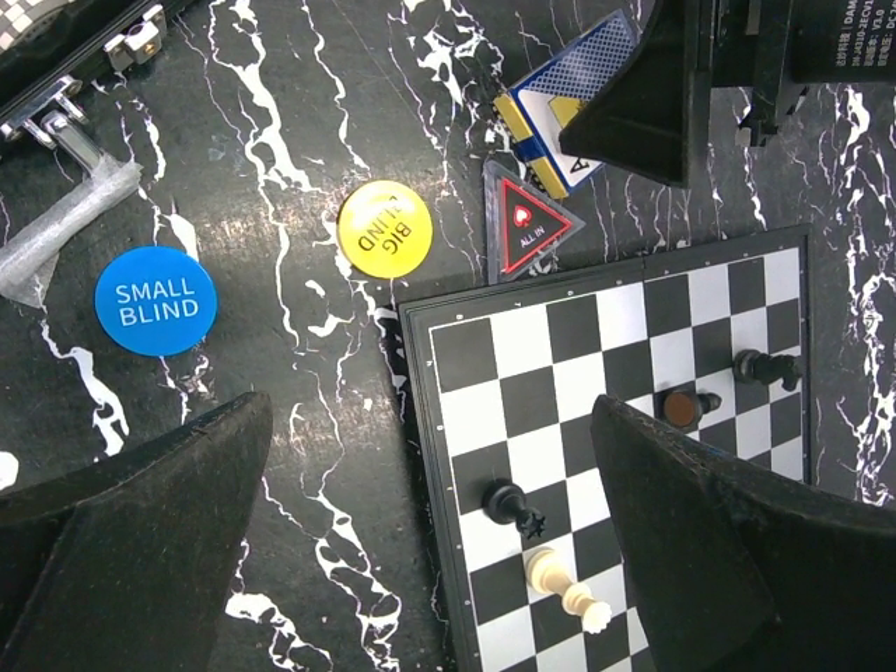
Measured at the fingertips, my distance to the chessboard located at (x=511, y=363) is 162 mm.
